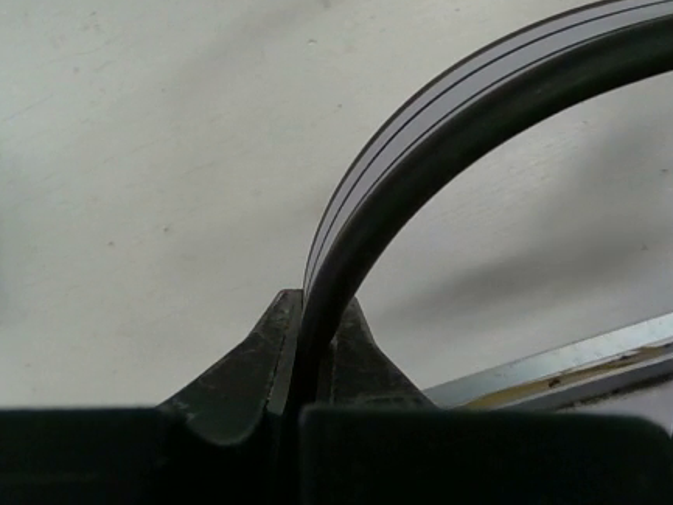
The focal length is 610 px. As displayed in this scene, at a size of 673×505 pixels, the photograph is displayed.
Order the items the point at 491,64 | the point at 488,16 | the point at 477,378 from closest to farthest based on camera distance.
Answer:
1. the point at 491,64
2. the point at 488,16
3. the point at 477,378

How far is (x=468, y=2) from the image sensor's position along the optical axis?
0.27 meters

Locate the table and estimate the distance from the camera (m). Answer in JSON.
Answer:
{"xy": [170, 92], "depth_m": 0.305}

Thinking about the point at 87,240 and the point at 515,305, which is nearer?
the point at 515,305

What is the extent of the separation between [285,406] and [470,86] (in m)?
0.06

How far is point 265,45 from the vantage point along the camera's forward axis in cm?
29.1

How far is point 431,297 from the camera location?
1.041ft

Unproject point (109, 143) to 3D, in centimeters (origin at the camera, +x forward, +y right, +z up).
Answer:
(31.8, -11.8, 5.7)

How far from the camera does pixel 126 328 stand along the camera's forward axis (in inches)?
13.76

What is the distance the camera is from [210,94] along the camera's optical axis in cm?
30.2

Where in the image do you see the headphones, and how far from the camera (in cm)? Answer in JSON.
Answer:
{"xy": [479, 98], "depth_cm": 9.1}

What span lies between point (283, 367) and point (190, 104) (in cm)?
23.7

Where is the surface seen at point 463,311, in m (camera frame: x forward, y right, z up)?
(0.317, 0.066, -0.030)

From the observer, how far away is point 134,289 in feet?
1.12

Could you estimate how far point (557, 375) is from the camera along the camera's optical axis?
0.32m

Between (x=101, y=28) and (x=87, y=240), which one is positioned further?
(x=87, y=240)

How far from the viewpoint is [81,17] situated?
0.984 ft

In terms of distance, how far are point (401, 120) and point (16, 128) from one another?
11.05 inches

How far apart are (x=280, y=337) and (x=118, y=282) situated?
25.6 centimetres
